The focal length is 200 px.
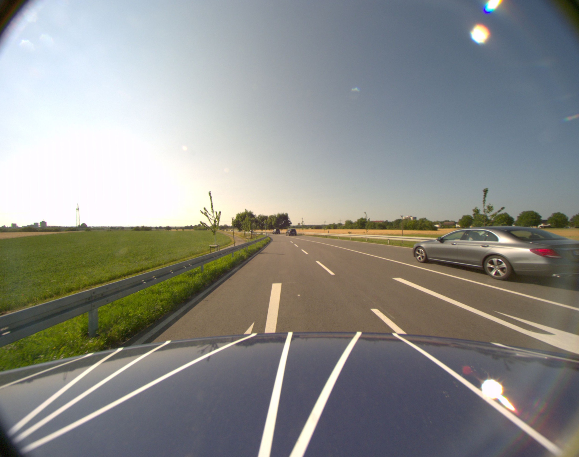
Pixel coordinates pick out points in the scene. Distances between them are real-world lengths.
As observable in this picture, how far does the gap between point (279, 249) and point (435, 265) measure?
1116 cm

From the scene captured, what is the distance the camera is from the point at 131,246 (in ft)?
128

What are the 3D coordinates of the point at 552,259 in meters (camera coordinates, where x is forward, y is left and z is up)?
(4.38, -5.65, -0.62)

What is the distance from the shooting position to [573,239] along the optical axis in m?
4.25

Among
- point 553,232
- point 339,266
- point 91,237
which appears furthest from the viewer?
point 91,237

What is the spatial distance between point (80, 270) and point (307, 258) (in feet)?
67.5

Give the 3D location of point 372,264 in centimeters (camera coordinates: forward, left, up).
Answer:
(913, -366, -152)

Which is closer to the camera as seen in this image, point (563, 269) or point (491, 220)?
point (563, 269)

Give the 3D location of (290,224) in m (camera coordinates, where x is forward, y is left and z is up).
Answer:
(79.65, 0.14, 2.46)

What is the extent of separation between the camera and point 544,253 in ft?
15.1

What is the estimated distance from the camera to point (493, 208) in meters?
13.8

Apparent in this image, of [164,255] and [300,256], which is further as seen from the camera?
[164,255]

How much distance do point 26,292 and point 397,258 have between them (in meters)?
21.4

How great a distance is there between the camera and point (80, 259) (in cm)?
2344

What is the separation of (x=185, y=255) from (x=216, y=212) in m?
14.8

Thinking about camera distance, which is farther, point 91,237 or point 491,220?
point 91,237

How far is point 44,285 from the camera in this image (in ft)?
44.5

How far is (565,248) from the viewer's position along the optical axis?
418 cm

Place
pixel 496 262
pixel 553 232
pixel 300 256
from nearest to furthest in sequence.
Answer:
pixel 553 232 → pixel 496 262 → pixel 300 256

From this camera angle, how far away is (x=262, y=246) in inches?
781

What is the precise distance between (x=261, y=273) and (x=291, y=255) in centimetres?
551

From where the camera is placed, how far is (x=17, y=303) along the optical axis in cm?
1033

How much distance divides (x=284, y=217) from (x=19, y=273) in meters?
65.5
